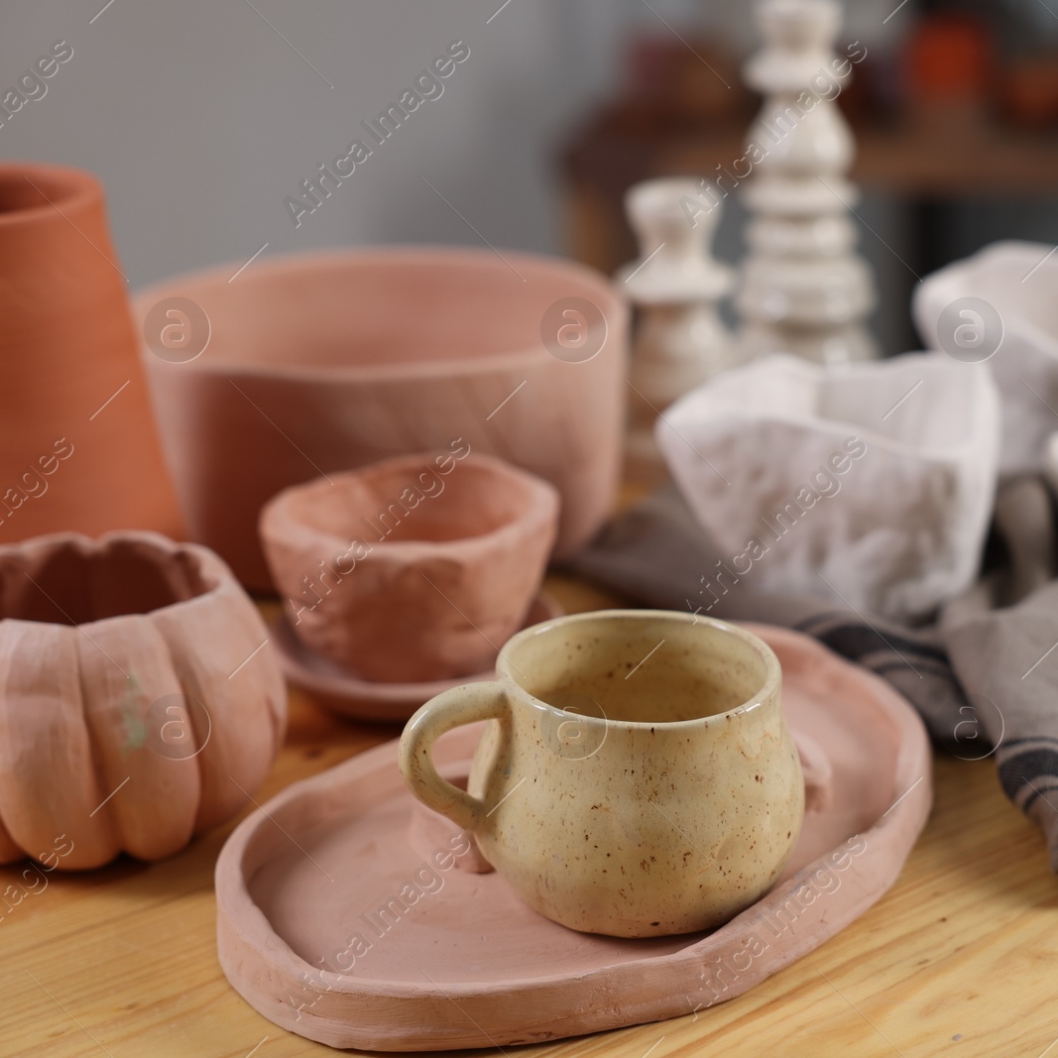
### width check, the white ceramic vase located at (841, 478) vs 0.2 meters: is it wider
no

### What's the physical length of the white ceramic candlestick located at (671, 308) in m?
0.133 meters

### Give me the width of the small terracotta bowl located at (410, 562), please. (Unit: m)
0.096 meters

